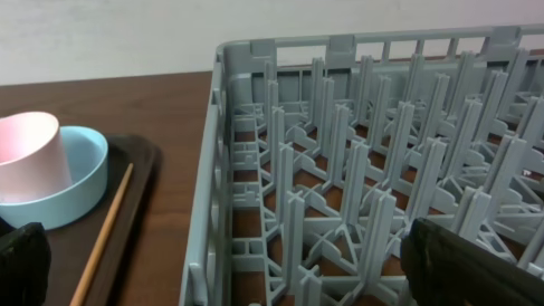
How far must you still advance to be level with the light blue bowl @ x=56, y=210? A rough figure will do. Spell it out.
seven inches
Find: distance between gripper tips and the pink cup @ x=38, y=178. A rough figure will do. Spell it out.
ten inches
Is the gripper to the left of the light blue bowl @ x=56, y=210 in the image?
no
